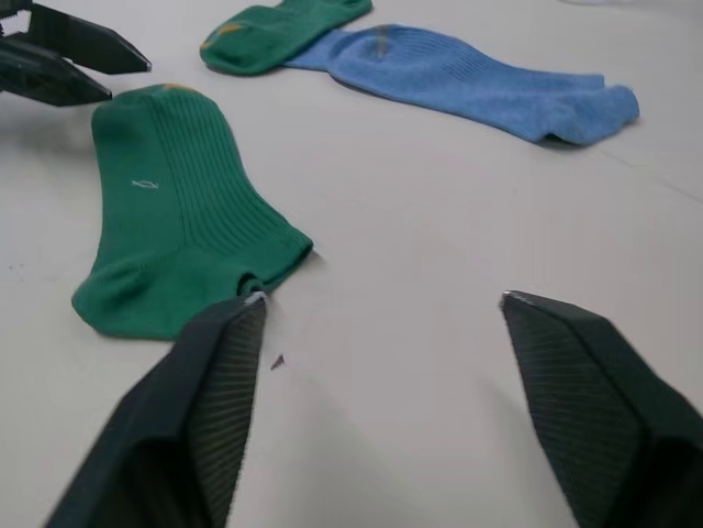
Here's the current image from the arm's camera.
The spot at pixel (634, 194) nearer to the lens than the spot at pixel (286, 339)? no
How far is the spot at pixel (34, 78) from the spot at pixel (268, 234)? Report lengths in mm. 165 millimeters
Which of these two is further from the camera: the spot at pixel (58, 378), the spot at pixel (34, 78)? the spot at pixel (34, 78)
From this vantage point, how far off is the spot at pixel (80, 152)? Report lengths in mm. 252 millimeters
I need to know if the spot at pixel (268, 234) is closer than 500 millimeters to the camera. yes
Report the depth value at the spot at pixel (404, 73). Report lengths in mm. 303 millimeters
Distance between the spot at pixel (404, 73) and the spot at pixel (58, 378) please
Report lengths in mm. 272 millimeters
